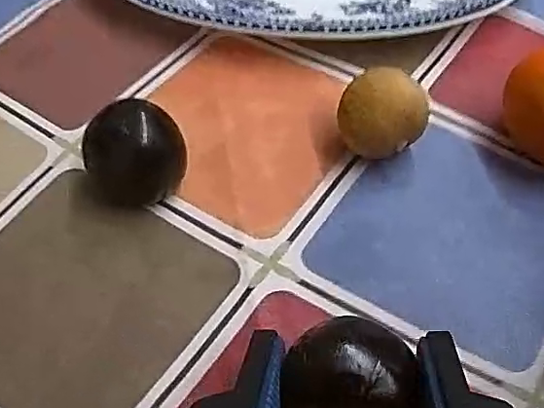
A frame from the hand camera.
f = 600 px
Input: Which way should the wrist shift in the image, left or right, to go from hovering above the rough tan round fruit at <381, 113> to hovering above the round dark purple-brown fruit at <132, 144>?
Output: left
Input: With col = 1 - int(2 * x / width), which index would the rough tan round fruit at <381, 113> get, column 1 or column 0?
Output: column 0
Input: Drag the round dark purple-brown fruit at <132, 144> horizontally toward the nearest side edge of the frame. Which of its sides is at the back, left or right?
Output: right
